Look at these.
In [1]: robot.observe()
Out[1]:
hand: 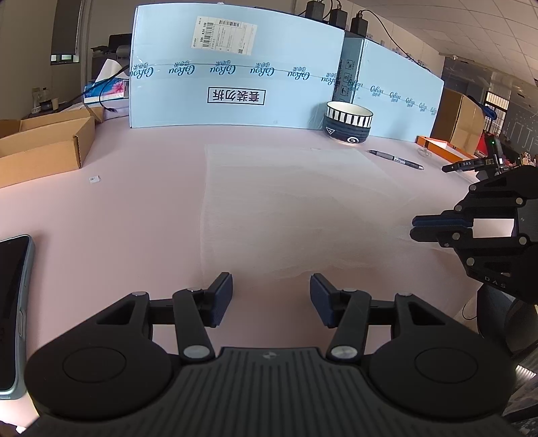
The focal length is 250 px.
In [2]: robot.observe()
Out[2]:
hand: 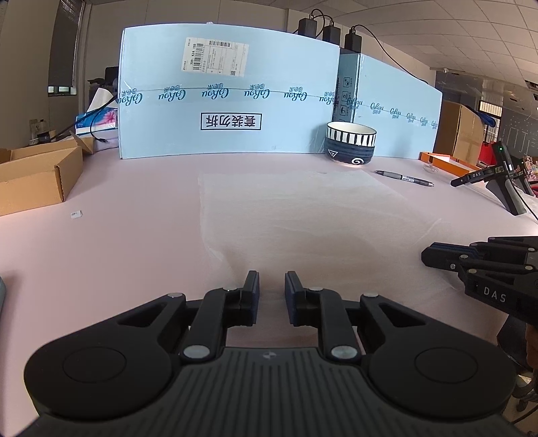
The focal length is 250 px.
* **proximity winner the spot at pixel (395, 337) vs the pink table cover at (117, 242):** the spot at pixel (395, 337)
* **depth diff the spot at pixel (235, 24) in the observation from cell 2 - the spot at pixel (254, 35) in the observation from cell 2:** 2792mm
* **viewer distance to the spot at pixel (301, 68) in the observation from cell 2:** 473mm
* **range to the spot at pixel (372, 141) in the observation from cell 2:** 480mm
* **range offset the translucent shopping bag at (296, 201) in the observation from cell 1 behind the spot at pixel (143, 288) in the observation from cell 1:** 128mm
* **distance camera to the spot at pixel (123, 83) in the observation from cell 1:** 546mm
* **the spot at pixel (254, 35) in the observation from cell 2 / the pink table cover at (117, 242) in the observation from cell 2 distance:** 460mm
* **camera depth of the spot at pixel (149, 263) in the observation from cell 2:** 177mm
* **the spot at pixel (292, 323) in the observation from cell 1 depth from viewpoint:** 153mm
